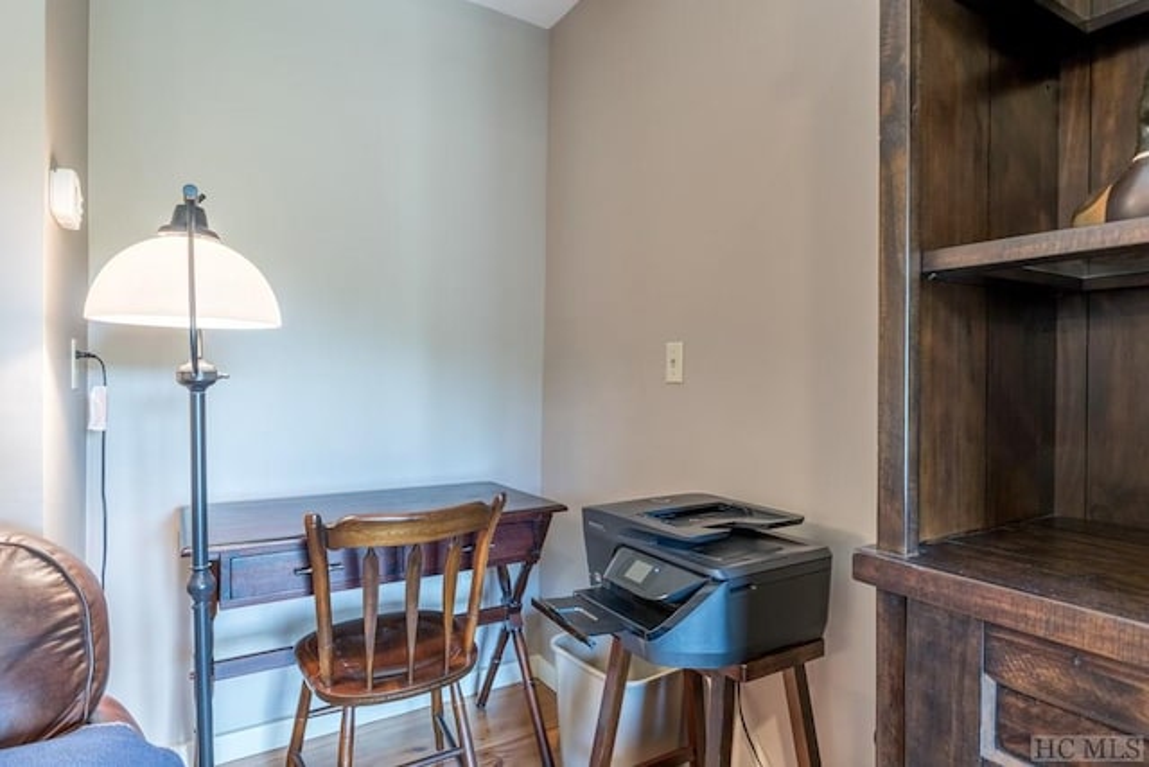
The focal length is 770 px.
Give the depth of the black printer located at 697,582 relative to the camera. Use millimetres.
1206
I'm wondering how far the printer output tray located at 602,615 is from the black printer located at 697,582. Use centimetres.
19.5
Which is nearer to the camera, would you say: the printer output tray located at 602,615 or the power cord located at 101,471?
printer output tray
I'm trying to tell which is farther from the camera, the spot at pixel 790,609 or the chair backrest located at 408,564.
chair backrest located at 408,564
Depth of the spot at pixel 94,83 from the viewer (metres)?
1.755
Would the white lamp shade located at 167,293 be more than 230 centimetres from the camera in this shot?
No.
